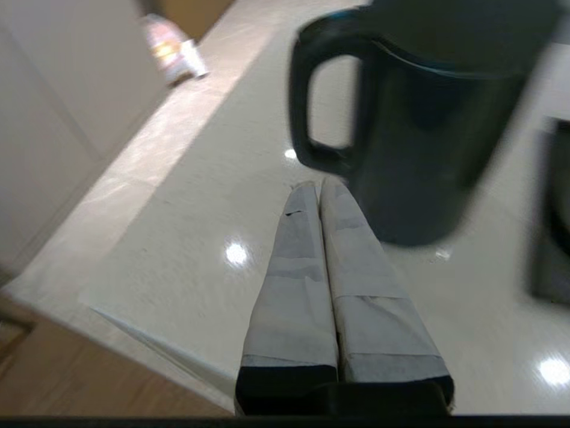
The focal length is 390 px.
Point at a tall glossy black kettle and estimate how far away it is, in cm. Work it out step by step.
Location: (446, 47)
Opposite edges: (299, 33), (500, 134)
Size in the image = sqrt((500 - 299)**2 + (134 - 33)**2) = 225 px
True size ~ 16.0 cm
Distance from the camera = focal length * true size / size in the image = 390 * 16.0 / 225 = 27.7 cm
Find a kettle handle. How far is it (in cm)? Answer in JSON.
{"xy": [333, 37], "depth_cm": 26.9}
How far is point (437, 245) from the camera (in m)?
0.413
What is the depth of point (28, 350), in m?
1.302
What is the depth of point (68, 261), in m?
1.502
